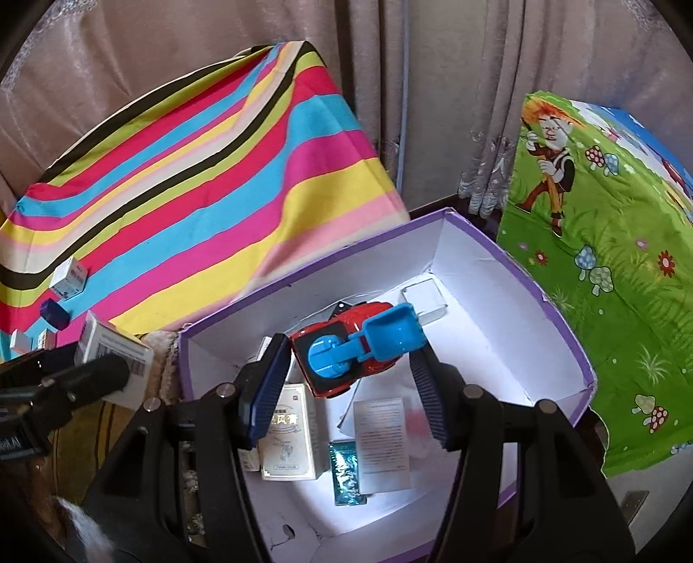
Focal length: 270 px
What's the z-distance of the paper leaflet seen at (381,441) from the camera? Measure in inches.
7 inches.
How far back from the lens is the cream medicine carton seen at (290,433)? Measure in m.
0.20 metres.
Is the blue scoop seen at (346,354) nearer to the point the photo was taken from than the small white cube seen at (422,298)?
Yes.
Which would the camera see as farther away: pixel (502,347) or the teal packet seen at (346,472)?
Pixel (502,347).
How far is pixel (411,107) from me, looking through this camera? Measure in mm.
628 millimetres.
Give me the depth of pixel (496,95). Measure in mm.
614 millimetres.
